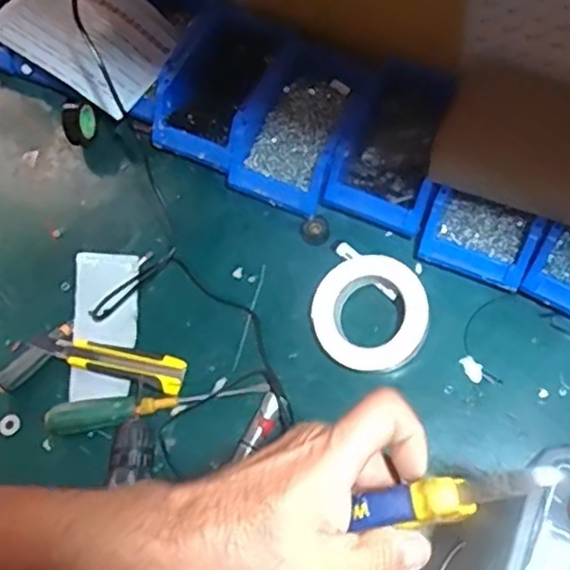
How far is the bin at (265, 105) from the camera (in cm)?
78.7
